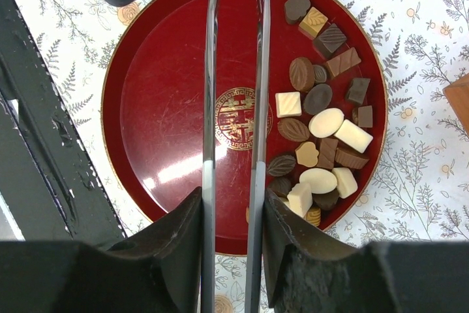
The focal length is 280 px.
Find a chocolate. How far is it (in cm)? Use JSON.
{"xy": [317, 100], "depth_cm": 29.6}
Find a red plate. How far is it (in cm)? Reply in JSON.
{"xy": [152, 102], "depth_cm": 32.2}
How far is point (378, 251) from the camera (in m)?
0.03
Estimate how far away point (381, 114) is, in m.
0.29
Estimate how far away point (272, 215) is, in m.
0.10
